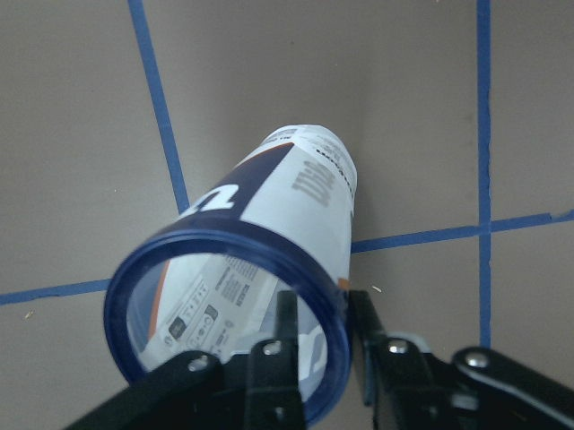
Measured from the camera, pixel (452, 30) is 300 millimetres away.
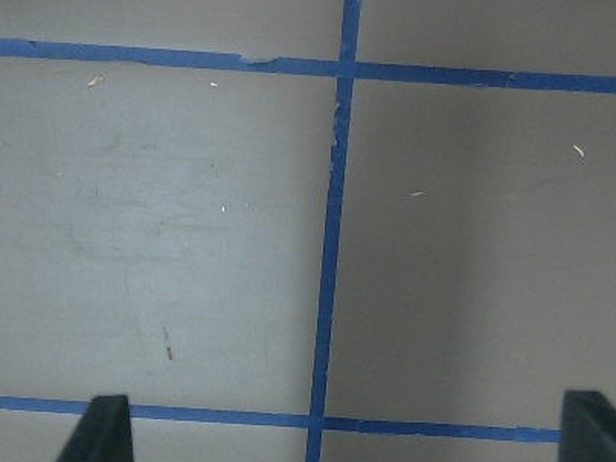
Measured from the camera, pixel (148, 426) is 491 millimetres away.
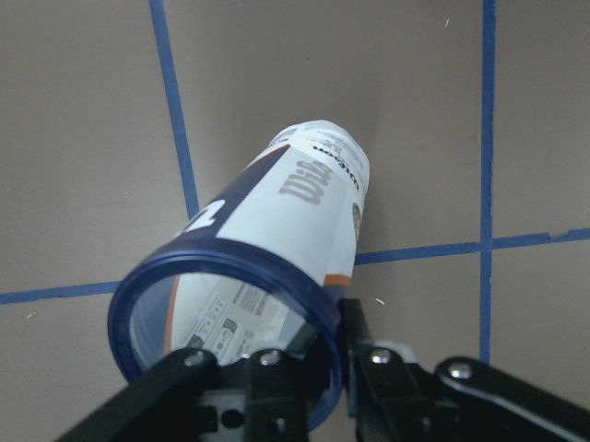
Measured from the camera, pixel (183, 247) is 133 millimetres away.
